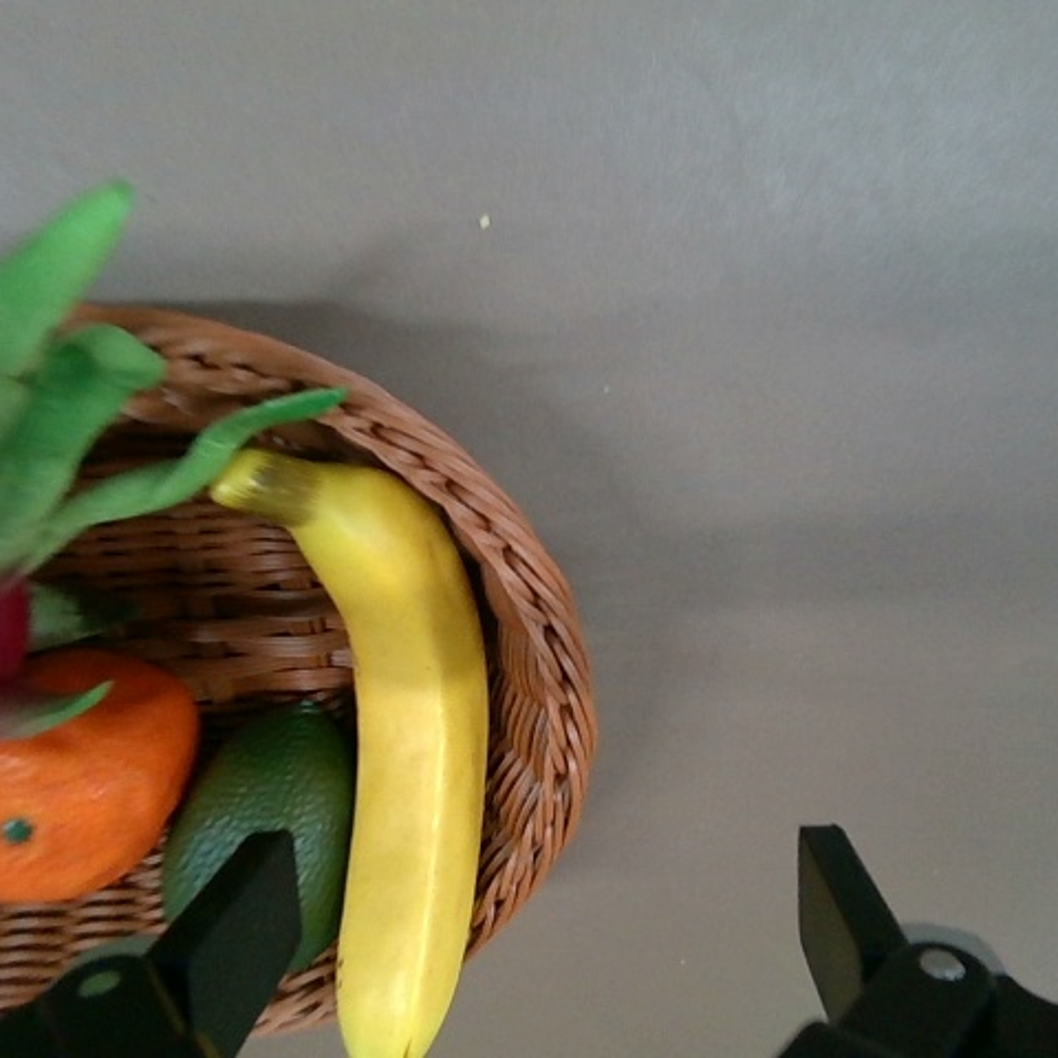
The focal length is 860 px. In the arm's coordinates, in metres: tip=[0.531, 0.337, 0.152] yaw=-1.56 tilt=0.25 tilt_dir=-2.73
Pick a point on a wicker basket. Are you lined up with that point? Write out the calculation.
Wicker basket: pixel (545, 662)
Where the gripper would land: (532, 633)
Error right in the image ≈ 0.003 m
Error up in the image ≈ -0.009 m
Image right, in the arm's axes = (cos(yaw), sin(yaw)) = (cos(-1.56), sin(-1.56)) = (0.011, -1.000)
Image up, in the arm's axes = (-sin(yaw), cos(yaw)) = (1.000, 0.011)
Move = error right × image right + error up × image up = 0.003 × (0.011, -1.000) + (-0.009) × (1.000, 0.011) = (-0.009, -0.003) m
Goal = tip + move = (0.531, 0.337) + (-0.009, -0.003) = (0.522, 0.334) m
Distance to move = √((-0.009)² + (-0.003)²) = 0.009 m
Lined up (within 0.02 m)? 0.009 < 0.02, so yes
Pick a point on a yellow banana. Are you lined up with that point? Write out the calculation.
Yellow banana: pixel (413, 728)
Where the gripper would land: (532, 633)
Error right in the image ≈ -0.037 m
Error up in the image ≈ -0.030 m
Image right, in the arm's axes = (cos(yaw), sin(yaw)) = (cos(-1.56), sin(-1.56)) = (0.011, -1.000)
Image up, in the arm's axes = (-sin(yaw), cos(yaw)) = (1.000, 0.011)
Move = error right × image right + error up × image up = -0.037 × (0.011, -1.000) + (-0.030) × (1.000, 0.011) = (-0.030, 0.037) m
Goal = tip + move = (0.531, 0.337) + (-0.030, 0.037) = (0.501, 0.374) m
Distance to move = √((-0.030)² + 0.037²) = 0.048 m
Lined up (within 0.02 m)? 0.048 ≥ 0.02, so no
